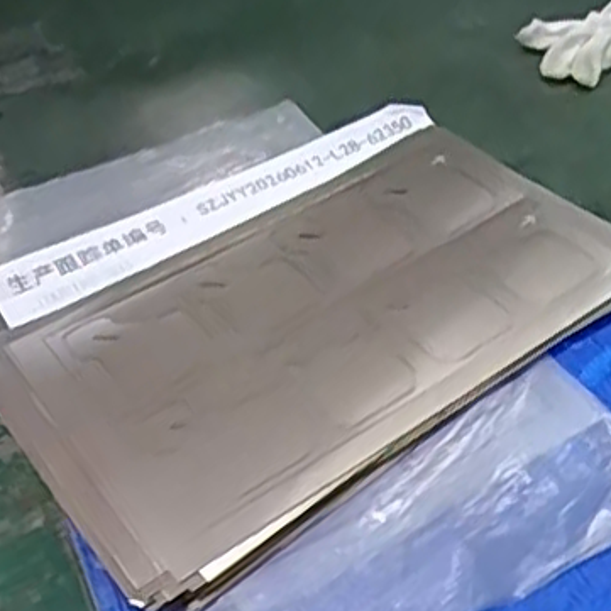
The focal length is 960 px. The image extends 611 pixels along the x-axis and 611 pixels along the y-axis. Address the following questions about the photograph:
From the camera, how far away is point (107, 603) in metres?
0.392

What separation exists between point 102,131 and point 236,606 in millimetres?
393

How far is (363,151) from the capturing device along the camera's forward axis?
623 mm

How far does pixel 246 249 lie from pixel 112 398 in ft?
0.362

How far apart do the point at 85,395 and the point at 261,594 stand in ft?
0.489

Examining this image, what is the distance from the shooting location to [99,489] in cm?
43.7

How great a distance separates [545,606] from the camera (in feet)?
1.231

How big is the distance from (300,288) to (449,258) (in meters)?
0.084

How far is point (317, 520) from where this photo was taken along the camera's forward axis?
0.408 m

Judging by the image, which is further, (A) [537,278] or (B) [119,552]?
(A) [537,278]

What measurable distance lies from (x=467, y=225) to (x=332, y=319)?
0.338 ft

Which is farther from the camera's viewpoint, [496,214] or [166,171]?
[166,171]

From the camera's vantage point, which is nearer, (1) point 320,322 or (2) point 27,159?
(1) point 320,322

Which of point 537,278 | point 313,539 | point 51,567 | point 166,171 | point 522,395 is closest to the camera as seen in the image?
point 313,539

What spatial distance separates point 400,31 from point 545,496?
1.527 feet

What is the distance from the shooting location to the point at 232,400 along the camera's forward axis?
1.497 feet

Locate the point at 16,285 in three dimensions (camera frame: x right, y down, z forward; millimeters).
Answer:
(-159, -11, 544)

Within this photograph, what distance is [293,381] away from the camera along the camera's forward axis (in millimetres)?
467

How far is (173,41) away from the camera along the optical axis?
0.728 meters

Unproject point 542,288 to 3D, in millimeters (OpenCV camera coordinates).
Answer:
(124, -9, 495)

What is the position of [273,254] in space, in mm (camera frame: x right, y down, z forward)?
(-17, -27, 524)

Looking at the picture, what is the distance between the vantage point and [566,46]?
0.670 metres

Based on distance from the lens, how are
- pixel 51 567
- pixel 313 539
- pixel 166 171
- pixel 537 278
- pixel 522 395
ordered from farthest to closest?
pixel 51 567 → pixel 166 171 → pixel 537 278 → pixel 522 395 → pixel 313 539
